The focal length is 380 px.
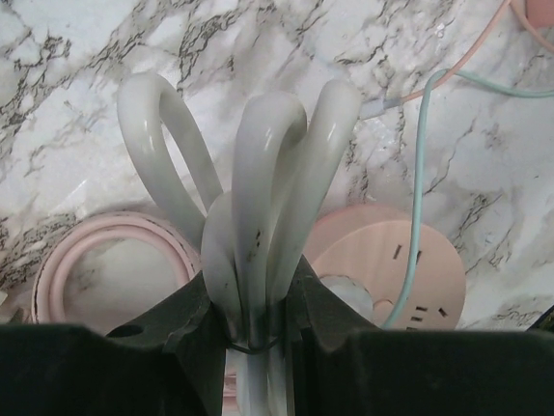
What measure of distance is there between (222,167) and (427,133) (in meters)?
0.125

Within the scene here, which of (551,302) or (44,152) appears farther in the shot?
(551,302)

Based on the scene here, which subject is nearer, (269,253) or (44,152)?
(269,253)

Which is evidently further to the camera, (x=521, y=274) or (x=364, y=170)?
(x=521, y=274)

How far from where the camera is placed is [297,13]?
19.9 cm

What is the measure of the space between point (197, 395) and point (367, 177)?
0.179 m

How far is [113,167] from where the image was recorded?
205 millimetres

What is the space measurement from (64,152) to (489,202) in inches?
10.25

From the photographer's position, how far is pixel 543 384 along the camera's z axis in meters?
0.031

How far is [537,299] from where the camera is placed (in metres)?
0.279

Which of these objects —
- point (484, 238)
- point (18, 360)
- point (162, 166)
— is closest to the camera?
point (18, 360)

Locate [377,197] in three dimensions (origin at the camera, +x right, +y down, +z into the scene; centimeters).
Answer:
(6.3, -0.7, 23.5)

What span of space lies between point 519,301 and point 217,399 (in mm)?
261

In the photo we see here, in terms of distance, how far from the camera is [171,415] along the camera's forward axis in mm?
63

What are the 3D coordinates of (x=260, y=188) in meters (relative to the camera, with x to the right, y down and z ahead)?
(-0.004, -0.004, 0.080)

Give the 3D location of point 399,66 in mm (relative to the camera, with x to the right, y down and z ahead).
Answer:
(70, -81, 216)

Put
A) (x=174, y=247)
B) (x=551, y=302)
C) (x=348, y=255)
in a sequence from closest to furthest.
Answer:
(x=348, y=255)
(x=174, y=247)
(x=551, y=302)

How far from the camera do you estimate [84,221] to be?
206 mm

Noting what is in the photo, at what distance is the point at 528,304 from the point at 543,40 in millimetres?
185

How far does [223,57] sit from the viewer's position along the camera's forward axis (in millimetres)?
199

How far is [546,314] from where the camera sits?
0.285 m

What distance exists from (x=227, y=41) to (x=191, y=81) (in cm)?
2.8

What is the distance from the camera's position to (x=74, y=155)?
7.86 inches
